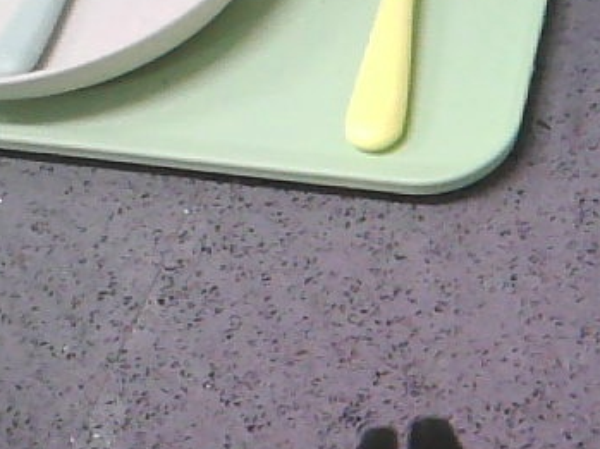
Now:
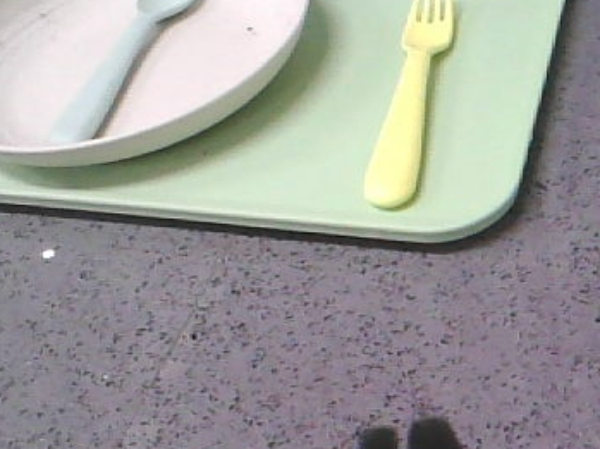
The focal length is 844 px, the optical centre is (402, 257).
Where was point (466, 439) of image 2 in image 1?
[464, 423]
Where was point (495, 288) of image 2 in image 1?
[493, 246]
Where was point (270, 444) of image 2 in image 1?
[250, 428]
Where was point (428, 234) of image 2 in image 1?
[419, 186]
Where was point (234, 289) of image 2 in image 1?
[204, 246]
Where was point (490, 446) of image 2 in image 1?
[490, 431]
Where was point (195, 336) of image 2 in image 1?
[162, 301]
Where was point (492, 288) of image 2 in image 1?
[489, 246]
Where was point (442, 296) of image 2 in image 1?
[435, 256]
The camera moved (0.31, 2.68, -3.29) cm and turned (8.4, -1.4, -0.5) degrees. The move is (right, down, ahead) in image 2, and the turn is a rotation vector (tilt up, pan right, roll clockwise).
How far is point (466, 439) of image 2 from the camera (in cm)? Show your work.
Match in image 1: (464, 423)
Lens distortion: small
With the camera's turn undone = (464, 423) rotated by (-8.4, 1.4, 0.5) degrees = (486, 558)
Disparity in y = 558 - 439 = 119 px
Pixels from centre = 558 - 257 = 301 px
Depth = (focal length * move down - pixels from centre * move ahead) / disparity = (844 * 2.68 - 301 * (-3.29)) / 119 = (2261.92 - (-990.29)) / 119 = 3252.21 / 119 = 27.3 cm
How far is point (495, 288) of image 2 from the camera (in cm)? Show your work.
Match in image 1: (493, 246)
Lens distortion: small
With the camera's turn undone = (493, 246) rotated by (-8.4, 1.4, 0.5) degrees = (514, 371)
Disparity in y = 371 - 288 = 83 px
Pixels from centre = 371 - 257 = 114 px
Depth = (focal length * move down - pixels from centre * move ahead) / disparity = (844 * 2.68 - 114 * (-3.29)) / 83 = (2261.92 - (-375.06)) / 83 = 2636.98 / 83 = 31.8 cm
